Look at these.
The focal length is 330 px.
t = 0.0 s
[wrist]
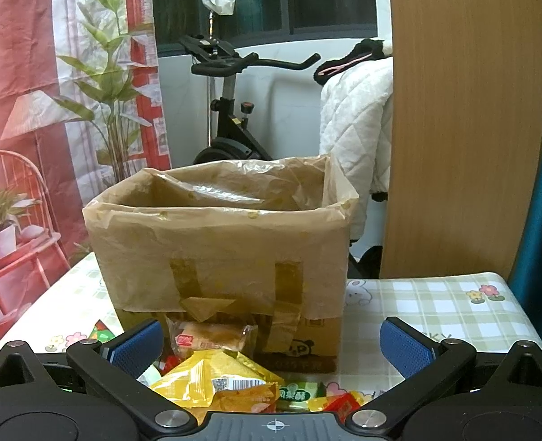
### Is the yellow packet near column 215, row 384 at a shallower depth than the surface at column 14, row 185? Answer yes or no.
yes

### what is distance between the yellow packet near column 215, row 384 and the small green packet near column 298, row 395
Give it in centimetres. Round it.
15

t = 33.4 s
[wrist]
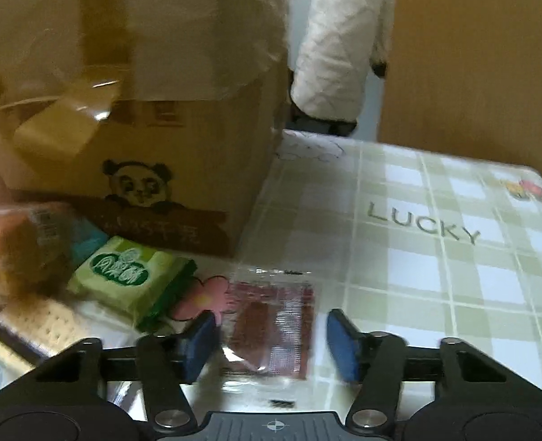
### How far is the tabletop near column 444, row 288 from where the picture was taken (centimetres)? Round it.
19

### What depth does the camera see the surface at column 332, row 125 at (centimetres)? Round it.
77

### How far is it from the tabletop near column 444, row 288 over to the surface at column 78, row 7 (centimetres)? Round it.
26

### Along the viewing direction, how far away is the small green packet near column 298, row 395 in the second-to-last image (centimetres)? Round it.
36

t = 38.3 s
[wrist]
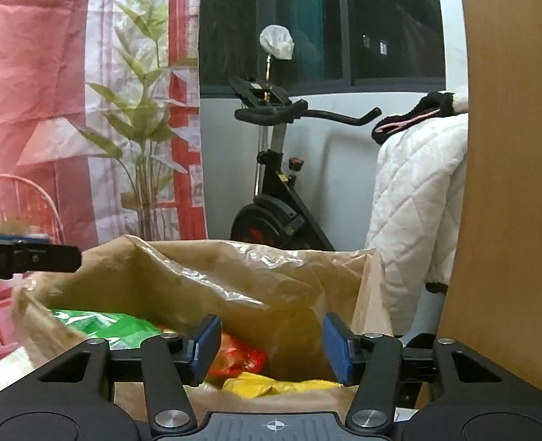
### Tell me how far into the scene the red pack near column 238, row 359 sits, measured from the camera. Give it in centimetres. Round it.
33

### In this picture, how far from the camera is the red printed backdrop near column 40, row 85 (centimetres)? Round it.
74

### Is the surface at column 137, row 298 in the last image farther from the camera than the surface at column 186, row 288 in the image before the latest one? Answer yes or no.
yes

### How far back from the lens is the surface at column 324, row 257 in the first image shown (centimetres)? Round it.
33

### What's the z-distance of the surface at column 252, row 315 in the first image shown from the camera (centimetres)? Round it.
36

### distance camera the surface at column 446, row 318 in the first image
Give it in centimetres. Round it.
47

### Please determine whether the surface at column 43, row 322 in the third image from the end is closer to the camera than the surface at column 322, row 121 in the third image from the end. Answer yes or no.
yes

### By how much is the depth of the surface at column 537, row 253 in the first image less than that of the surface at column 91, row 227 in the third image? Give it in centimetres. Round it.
45

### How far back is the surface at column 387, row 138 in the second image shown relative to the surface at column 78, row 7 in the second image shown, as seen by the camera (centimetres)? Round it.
42

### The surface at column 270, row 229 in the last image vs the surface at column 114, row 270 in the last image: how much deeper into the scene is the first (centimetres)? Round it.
94

